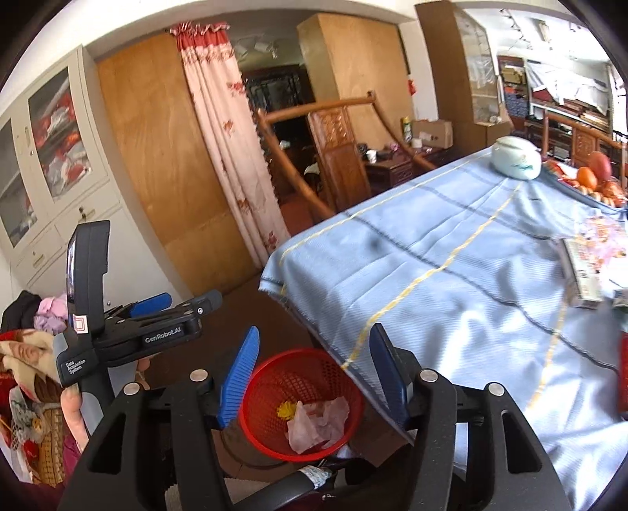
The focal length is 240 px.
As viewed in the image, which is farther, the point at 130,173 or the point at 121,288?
the point at 130,173

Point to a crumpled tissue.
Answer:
[318, 422]

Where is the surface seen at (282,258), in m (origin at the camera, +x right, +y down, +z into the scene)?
(-0.043, -0.012, 0.312)

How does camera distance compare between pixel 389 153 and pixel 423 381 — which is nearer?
pixel 423 381

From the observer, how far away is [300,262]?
29.0 cm

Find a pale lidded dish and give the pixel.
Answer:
[516, 159]

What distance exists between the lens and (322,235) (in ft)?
1.064

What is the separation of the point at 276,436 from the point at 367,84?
2386mm

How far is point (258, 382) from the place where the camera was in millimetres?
402

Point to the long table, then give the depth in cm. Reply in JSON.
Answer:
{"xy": [451, 275], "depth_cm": 22.9}

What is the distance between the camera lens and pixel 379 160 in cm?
173.9

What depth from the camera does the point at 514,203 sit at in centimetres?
31.2

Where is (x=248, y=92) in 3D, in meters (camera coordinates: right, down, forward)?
(-1.012, -2.661, 2.858)

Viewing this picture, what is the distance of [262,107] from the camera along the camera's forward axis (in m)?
3.092

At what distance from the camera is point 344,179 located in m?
0.887

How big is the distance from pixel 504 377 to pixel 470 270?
0.135 metres

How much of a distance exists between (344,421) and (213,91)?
1.697m

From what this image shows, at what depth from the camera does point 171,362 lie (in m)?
1.156

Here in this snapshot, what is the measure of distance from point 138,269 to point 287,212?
1.907m

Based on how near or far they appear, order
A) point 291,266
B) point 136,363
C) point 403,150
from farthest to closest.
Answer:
point 403,150, point 291,266, point 136,363
